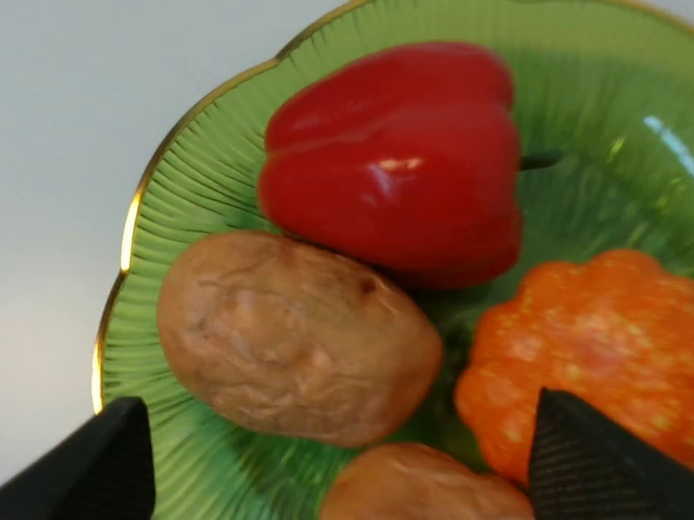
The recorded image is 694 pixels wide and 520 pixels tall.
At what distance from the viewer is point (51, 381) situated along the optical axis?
21.1 cm

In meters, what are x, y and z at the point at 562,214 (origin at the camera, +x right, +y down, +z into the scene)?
(0.075, -0.016, 0.234)

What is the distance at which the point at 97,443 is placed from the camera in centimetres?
9.2

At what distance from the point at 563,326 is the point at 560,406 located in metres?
0.069

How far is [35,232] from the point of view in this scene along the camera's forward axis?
225 millimetres

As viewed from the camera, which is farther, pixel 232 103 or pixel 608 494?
pixel 232 103

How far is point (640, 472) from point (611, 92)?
180 millimetres

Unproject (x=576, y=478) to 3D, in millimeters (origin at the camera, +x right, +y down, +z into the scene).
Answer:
(31, 30, 91)

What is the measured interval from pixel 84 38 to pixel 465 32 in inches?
5.65

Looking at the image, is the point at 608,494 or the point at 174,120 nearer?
the point at 608,494

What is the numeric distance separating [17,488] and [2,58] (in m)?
0.212

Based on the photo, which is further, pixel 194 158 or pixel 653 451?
pixel 194 158

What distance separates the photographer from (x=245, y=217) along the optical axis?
0.729 feet

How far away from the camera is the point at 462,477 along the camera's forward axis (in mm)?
170

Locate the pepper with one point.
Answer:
[398,167]

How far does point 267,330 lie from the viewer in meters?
0.170

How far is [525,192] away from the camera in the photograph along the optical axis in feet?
0.781

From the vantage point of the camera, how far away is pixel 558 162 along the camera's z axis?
0.792 ft
